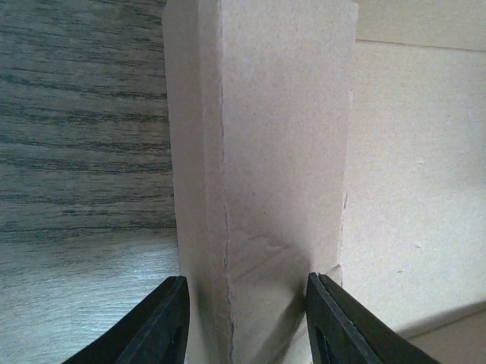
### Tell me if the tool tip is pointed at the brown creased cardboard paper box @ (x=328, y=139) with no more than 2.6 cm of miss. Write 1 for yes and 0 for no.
0

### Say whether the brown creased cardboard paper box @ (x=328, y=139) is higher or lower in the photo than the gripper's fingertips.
higher

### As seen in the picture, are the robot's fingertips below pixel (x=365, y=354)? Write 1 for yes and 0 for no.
0

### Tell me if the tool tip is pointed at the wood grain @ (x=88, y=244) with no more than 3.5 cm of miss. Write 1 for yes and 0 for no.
0

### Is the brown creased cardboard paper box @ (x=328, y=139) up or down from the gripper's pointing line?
up

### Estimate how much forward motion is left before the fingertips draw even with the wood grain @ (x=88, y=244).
2.1 cm

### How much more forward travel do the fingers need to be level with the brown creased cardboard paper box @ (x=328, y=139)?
2.0 cm

